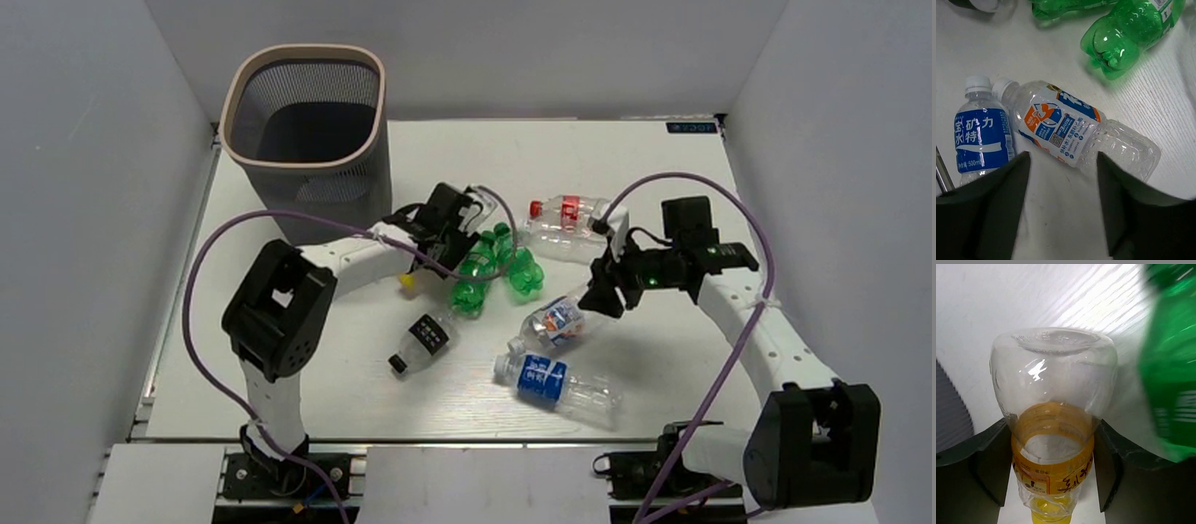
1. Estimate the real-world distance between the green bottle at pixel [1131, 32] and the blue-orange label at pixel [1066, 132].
11.8 cm
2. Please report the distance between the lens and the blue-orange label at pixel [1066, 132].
20.9 cm
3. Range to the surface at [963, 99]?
30.8 cm
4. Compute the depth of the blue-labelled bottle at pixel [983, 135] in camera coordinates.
23.4 cm
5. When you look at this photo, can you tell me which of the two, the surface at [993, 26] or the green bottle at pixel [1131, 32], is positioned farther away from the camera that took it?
the surface at [993, 26]
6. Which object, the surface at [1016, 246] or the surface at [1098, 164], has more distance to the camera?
the surface at [1016, 246]
